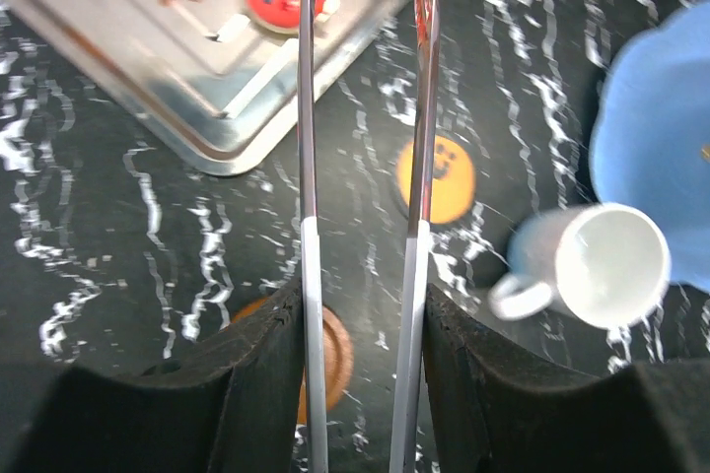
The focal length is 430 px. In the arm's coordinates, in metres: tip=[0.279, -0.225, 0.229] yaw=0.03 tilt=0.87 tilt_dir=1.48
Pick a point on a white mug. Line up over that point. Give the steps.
White mug: at (588, 250)
Spot straight below the gripper: (331, 258)
Error right in the image ≈ 0.211 m
Error up in the image ≈ 0.007 m
Image right, in the arm's axes = (cos(yaw), sin(yaw)) = (cos(0.03), sin(0.03)) = (1.000, 0.030)
Image up, in the arm's axes = (-sin(yaw), cos(yaw)) = (-0.030, 1.000)
Move = error right · image right + error up · image up = 0.211 · (1.000, 0.030) + 0.007 · (-0.030, 1.000) = (0.211, 0.013) m
Goal = tip + move = (0.279, -0.225) + (0.211, 0.013) = (0.490, -0.212) m
Length of the move = √(0.211² + 0.013²) = 0.211 m
Lined up already (within 0.02 m)? 0.211 ≥ 0.02, so no
